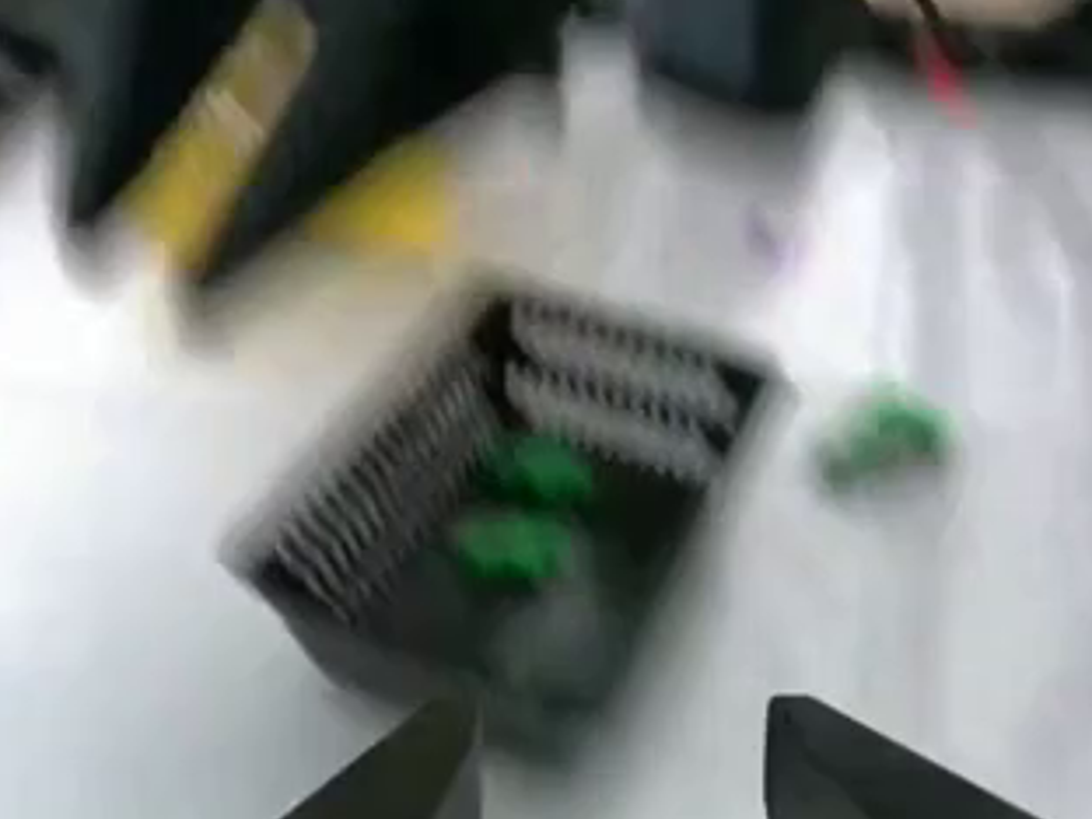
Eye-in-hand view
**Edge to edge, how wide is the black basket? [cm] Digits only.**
11.3

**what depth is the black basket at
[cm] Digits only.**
39.4

